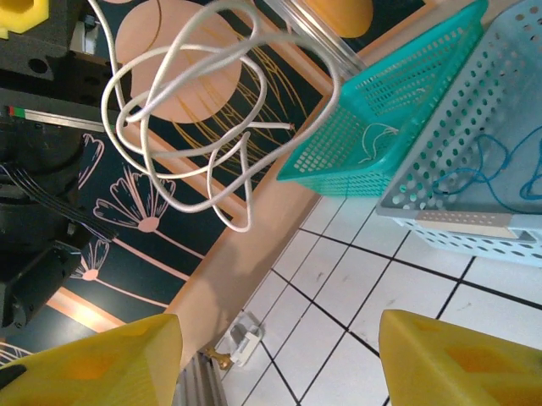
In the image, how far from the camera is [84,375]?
7.0 centimetres

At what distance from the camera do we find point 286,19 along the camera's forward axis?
730mm

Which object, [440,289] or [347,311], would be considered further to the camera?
[347,311]

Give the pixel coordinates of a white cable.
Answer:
(239, 156)

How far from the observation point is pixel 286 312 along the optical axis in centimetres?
52.6

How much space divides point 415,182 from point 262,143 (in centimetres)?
44.6

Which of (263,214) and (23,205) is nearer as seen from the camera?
(23,205)

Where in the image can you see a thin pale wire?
(378, 135)

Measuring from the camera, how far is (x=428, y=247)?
367 mm

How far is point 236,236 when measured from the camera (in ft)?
2.427

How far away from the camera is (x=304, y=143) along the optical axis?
0.673m

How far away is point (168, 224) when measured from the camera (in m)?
0.697

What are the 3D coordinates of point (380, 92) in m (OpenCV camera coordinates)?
(0.207, -0.215, 0.627)

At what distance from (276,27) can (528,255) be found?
2.207ft

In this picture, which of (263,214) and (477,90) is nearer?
(477,90)

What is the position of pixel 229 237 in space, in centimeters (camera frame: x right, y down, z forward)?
(-9.1, 6.7, 73.5)

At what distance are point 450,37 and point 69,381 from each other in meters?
0.545

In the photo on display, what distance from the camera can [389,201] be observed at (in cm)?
34.1

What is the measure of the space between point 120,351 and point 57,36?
0.120m
